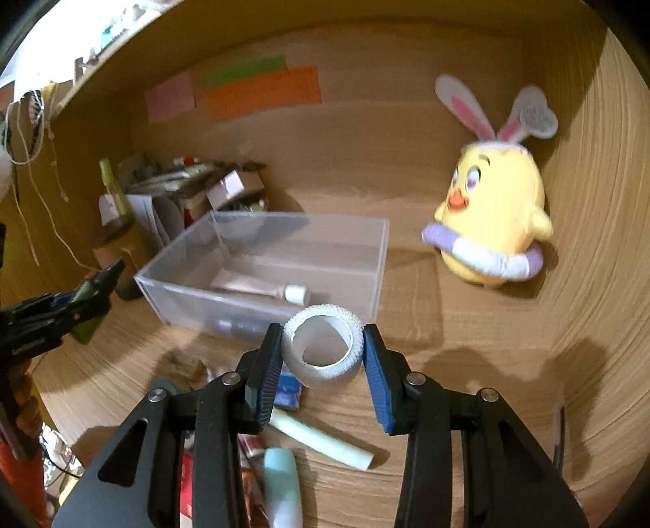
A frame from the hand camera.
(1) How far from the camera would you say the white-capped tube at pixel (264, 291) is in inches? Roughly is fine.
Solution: The depth is 11 in.
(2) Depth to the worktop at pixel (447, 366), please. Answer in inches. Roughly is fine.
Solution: Looks like 8 in.
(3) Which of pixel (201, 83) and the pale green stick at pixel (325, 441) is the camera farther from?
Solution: The farther one is pixel (201, 83).
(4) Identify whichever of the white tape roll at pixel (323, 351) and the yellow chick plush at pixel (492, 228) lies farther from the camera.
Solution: The yellow chick plush, I'd say.
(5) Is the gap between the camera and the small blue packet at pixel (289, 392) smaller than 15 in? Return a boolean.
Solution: True
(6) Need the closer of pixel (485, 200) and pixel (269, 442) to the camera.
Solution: Pixel (269, 442) is closer to the camera.
